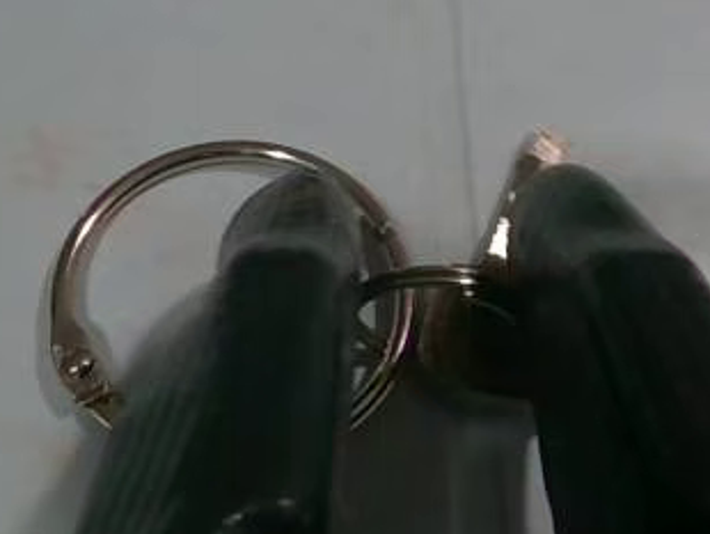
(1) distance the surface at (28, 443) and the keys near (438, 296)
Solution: I get 4.9 cm.
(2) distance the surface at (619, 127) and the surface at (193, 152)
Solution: I get 5.9 cm.
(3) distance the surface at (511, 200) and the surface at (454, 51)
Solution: I get 2.7 cm.
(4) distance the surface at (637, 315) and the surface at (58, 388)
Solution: I get 6.5 cm.
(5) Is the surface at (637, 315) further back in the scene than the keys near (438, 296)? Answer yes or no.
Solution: No
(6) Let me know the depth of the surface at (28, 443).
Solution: Depth: 10.2 cm.
